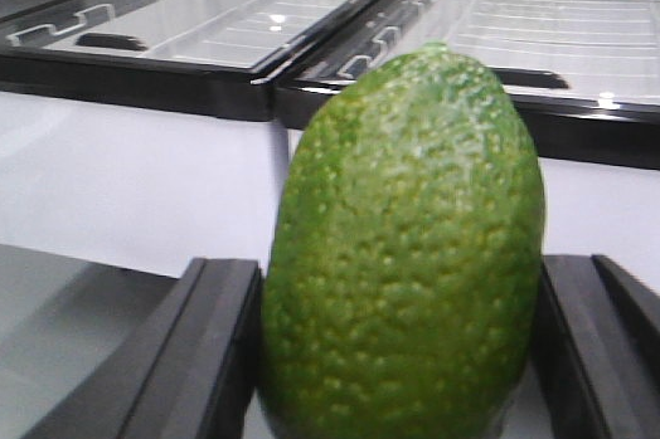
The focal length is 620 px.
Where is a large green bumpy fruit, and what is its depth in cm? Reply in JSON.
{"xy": [402, 277], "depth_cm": 10.4}
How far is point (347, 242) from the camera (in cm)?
10.7
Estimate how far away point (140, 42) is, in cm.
129.7
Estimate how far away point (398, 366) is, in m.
0.102
